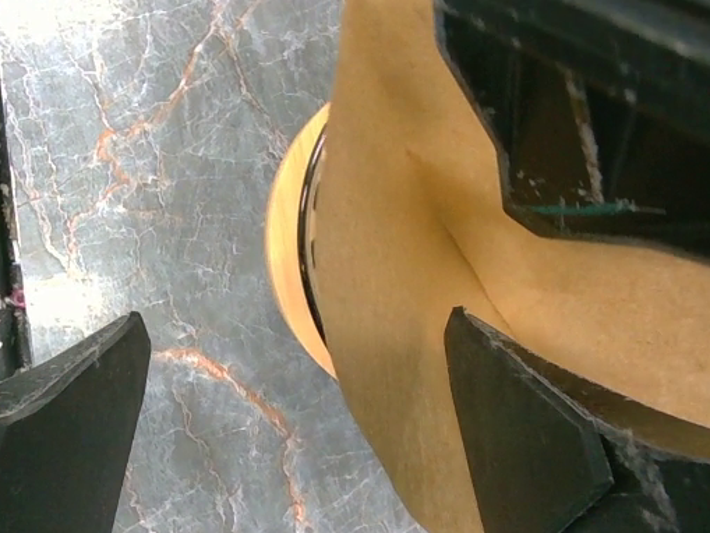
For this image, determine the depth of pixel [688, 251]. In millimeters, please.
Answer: Pixel [688, 251] sits about 98 mm away.
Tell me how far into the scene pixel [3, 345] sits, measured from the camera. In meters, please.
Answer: It's 0.254 m away.
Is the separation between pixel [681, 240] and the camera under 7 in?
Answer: Yes
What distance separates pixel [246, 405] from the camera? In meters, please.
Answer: Depth: 0.291 m.
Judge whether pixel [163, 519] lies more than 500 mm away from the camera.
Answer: No
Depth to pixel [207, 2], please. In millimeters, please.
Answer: Depth: 270 mm.
